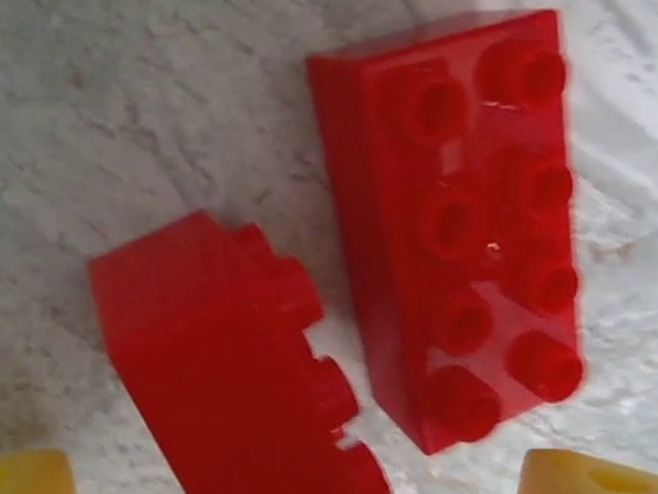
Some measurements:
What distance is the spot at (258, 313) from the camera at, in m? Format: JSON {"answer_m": 0.07}
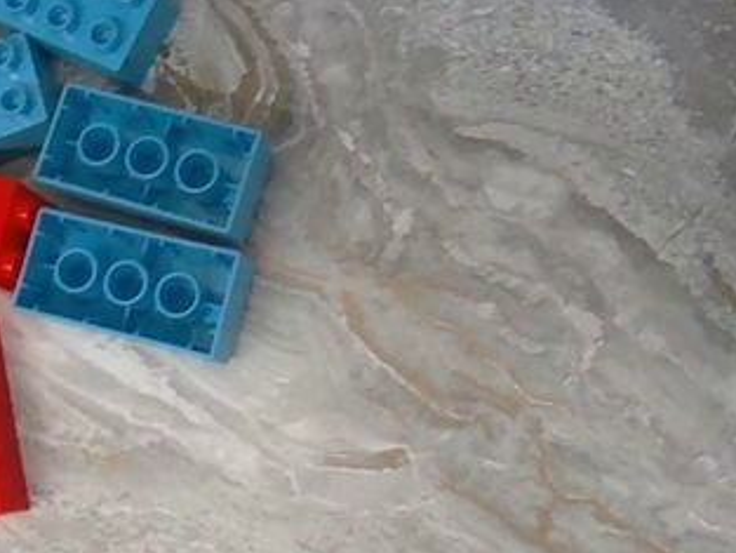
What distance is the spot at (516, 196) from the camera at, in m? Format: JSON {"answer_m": 0.28}
